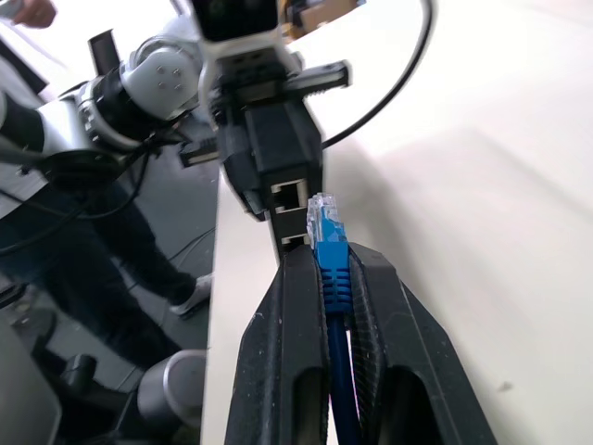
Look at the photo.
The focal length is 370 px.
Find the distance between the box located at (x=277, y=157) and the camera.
around 13.1 centimeters
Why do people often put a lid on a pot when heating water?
A lid traps heat, so the water boils faster.
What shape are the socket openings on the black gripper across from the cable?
Roughly square
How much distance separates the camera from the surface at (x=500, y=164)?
around 25.5 centimeters
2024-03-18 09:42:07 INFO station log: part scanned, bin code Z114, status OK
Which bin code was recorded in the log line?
Z114
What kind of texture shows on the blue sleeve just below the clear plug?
Raised ridges
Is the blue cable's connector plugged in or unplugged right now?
Unplugged
